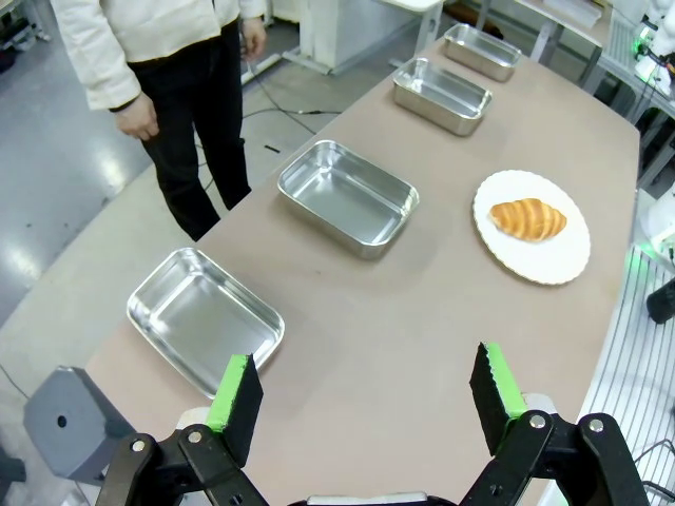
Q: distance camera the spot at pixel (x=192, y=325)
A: Somewhere near 47.4 cm.
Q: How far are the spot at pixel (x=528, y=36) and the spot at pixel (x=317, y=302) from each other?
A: Around 349.5 cm.
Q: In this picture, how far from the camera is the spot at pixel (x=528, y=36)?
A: Roughly 272.8 cm from the viewpoint.
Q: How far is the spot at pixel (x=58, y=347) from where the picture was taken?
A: Depth: 130.5 cm.
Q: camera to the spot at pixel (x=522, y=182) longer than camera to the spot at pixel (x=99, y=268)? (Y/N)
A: N
